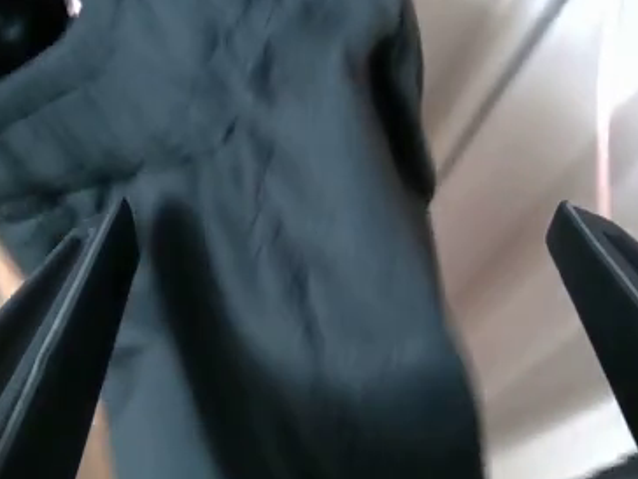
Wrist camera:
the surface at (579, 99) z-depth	64.6 centimeters
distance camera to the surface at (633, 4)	54.2 centimeters
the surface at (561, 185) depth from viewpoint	72.0 centimeters
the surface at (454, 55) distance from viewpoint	77.2 centimeters
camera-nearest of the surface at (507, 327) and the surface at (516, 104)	the surface at (516, 104)
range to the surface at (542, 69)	66.2 centimeters
